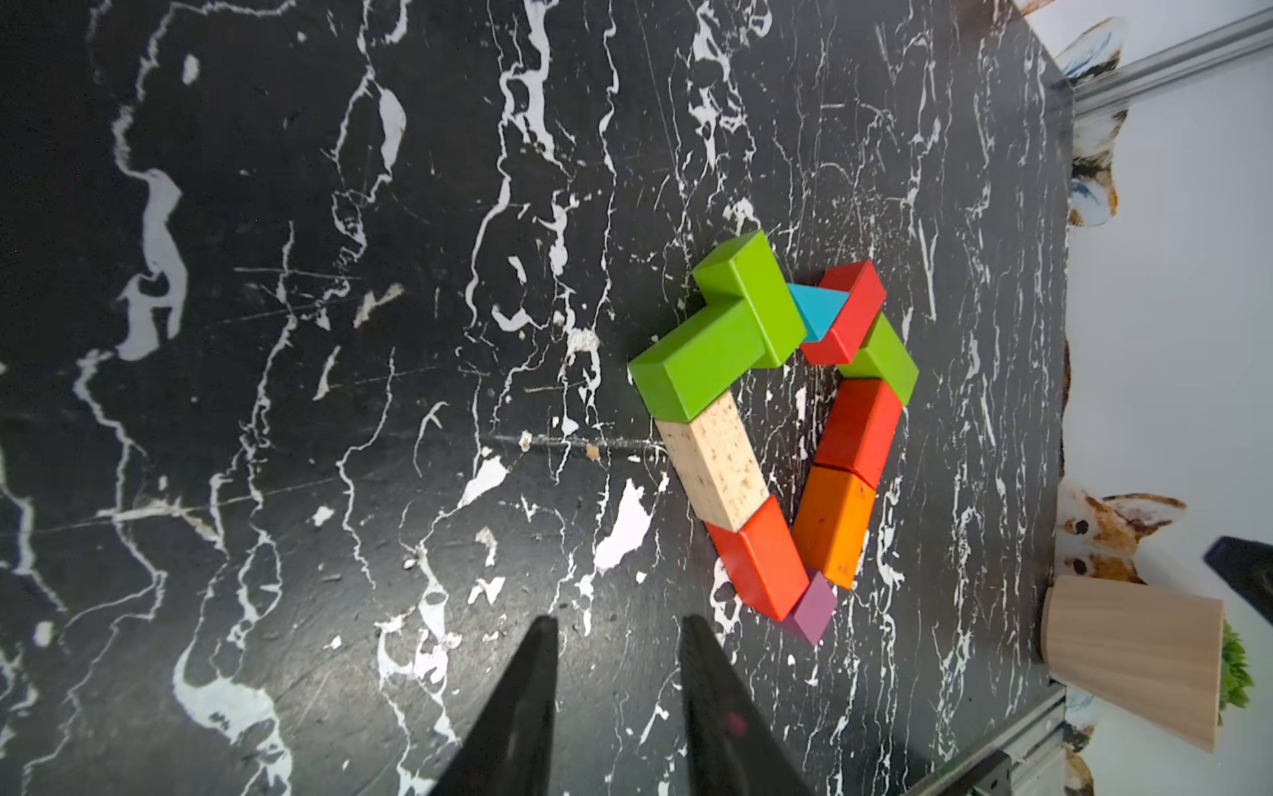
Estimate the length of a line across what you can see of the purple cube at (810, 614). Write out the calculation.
Real span ~ 3.1 cm
Edge pixels: (800, 632), (829, 582)
Span in the image = sqrt((829 - 800)**2 + (632 - 582)**2) = 58 px
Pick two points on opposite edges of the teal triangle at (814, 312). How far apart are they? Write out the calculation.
Real span ~ 2.8 cm
Edge pixels: (810, 342), (818, 288)
Span in the image = sqrt((818 - 810)**2 + (342 - 288)**2) = 55 px
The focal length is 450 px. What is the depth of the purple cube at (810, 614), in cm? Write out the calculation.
Distance from the camera = focal length * real span / span in the image = 450 * 3.1 / 58 = 24.1 cm
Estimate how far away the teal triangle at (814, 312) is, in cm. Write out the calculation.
Distance from the camera = focal length * real span / span in the image = 450 * 2.8 / 55 = 22.9 cm
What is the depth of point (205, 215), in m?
0.135
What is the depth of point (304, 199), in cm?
14.8
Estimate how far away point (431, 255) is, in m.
0.168
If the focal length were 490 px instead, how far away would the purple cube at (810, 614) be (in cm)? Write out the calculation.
Distance from the camera = focal length * real span / span in the image = 490 * 3.1 / 58 = 26.2 cm
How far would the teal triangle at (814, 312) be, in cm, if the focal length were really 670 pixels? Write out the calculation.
Distance from the camera = focal length * real span / span in the image = 670 * 2.8 / 55 = 34.1 cm
